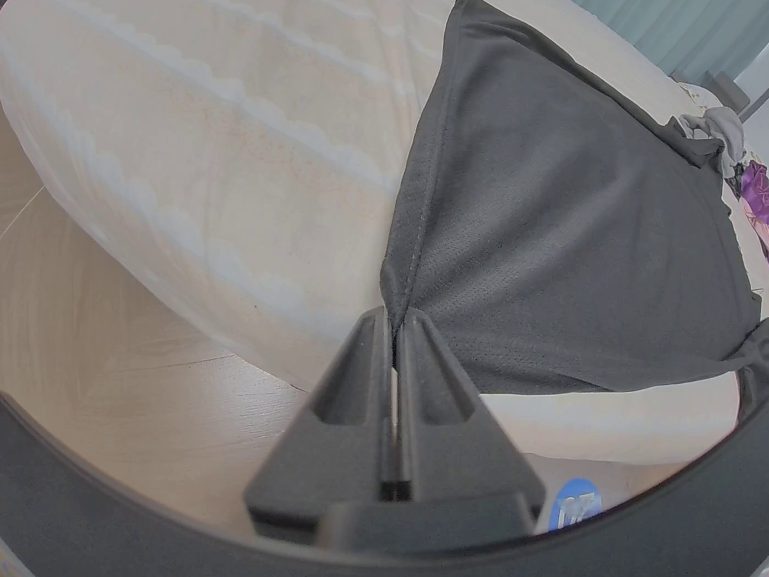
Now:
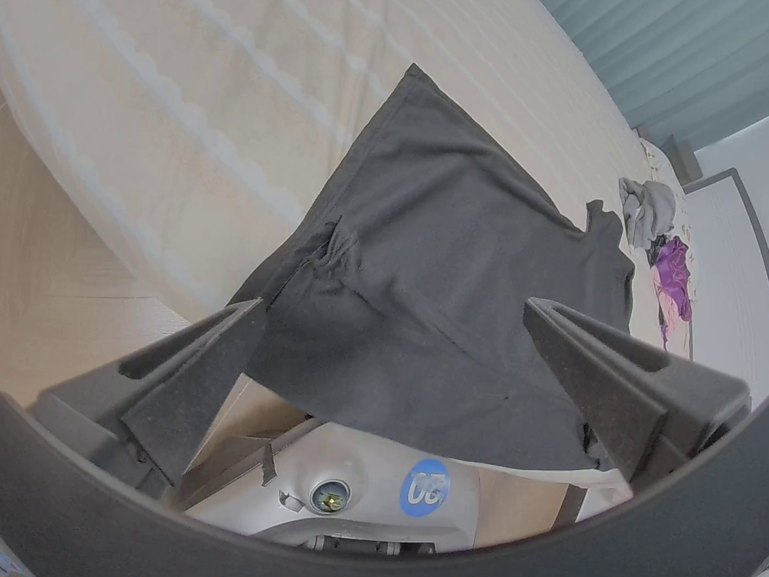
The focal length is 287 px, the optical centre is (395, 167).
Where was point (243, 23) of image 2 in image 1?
[267, 10]
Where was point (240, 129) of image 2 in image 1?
[286, 93]
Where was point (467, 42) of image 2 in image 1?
hidden
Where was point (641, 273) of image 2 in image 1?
[733, 205]
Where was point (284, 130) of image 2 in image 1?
[336, 89]
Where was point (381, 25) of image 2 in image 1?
[404, 1]
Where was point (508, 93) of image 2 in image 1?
hidden
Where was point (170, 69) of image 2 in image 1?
[197, 53]
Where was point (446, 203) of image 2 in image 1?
[537, 142]
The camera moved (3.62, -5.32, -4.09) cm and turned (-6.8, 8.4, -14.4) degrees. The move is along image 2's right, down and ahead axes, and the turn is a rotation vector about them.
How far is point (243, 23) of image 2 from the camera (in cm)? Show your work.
Same point in image 1: (267, 10)
Lens distortion: too large to triangulate
Estimated depth ~ 21.4 cm
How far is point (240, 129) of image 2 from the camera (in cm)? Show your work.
Same point in image 1: (286, 93)
Lens distortion: too large to triangulate
Estimated depth ~ 18.6 cm
